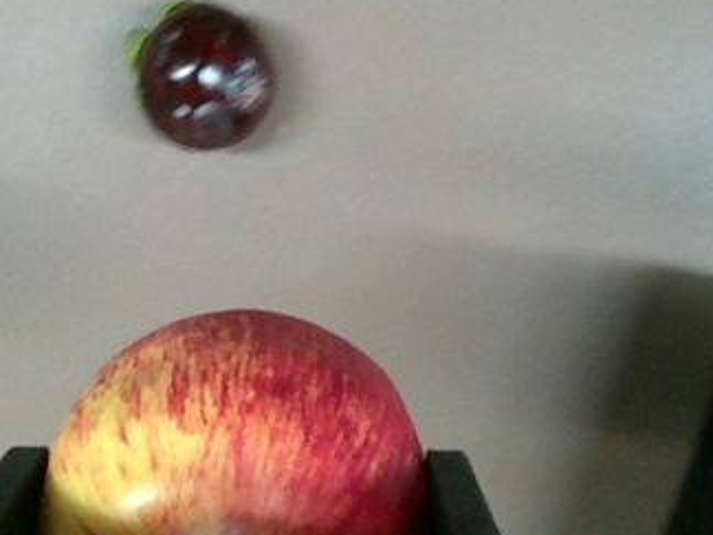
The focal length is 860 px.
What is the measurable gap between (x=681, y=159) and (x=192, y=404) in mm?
318

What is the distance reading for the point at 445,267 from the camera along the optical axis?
0.400 m

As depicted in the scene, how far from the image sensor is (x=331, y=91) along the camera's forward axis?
15.02 inches

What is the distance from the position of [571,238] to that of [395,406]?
0.267m

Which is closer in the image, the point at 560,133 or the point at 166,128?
the point at 166,128

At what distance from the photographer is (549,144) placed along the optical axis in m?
0.390

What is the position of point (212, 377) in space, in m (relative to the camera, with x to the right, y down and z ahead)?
(-0.024, 0.018, 0.139)

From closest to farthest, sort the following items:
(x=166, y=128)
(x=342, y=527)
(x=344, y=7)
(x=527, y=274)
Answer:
(x=342, y=527)
(x=166, y=128)
(x=344, y=7)
(x=527, y=274)

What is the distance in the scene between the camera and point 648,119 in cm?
39.0

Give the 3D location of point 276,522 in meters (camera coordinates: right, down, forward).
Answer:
(-0.012, 0.038, 0.133)

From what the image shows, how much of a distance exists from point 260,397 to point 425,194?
26.5 centimetres

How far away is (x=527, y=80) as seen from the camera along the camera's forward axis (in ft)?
1.260

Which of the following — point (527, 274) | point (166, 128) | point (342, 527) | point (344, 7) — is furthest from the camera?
point (527, 274)

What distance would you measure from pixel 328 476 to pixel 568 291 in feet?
0.947

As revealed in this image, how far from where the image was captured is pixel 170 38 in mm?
328

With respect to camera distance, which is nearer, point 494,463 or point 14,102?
point 14,102

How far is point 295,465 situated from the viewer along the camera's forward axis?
0.134 meters

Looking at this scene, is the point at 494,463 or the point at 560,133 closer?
the point at 560,133

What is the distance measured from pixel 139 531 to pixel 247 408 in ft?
0.080

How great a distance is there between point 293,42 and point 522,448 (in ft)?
0.715

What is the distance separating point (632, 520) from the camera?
1.406 feet

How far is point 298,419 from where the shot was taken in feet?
0.450

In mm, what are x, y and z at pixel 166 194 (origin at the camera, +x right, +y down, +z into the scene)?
(-88, -34, 389)
